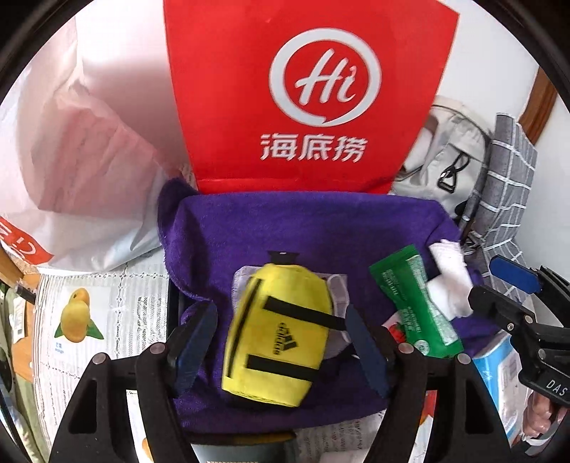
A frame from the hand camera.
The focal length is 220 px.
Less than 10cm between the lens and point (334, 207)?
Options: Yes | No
No

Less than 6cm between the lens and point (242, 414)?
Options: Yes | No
No

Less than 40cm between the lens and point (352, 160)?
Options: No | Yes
Yes

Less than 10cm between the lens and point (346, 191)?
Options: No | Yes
No

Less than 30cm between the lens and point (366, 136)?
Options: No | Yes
Yes

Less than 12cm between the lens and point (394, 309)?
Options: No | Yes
No

